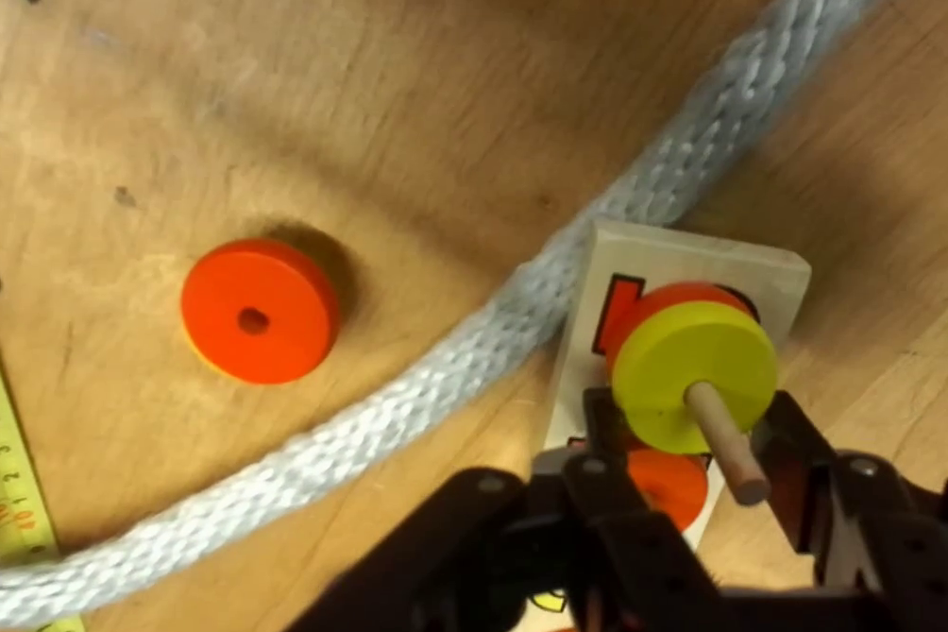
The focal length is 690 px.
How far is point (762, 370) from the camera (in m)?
0.152
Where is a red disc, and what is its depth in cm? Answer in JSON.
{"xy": [261, 303], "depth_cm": 16.5}
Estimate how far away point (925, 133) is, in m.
0.168
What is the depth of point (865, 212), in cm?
17.7
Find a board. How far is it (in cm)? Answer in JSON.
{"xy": [642, 258], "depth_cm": 16.0}
